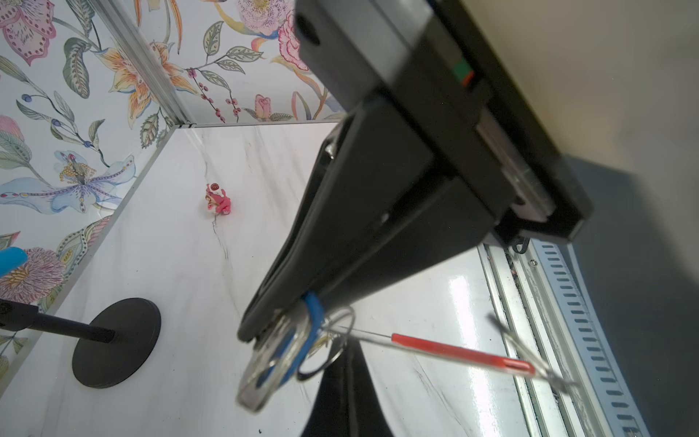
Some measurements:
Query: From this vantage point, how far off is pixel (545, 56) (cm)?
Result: 4.9cm
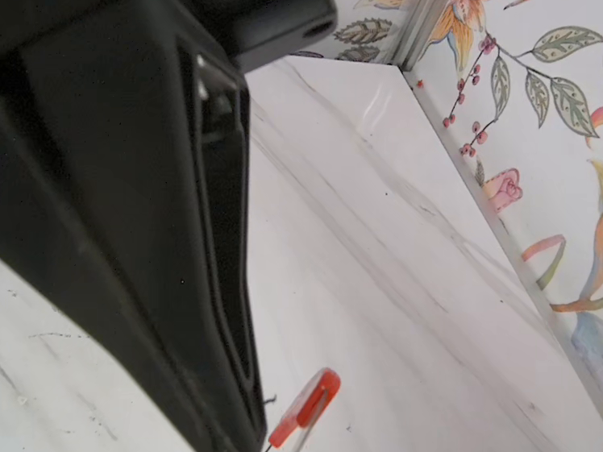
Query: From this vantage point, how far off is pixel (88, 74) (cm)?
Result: 7.5cm
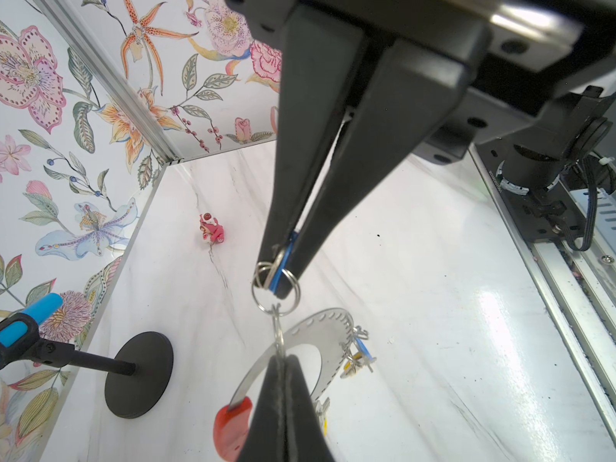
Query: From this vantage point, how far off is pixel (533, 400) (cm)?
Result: 29.5cm
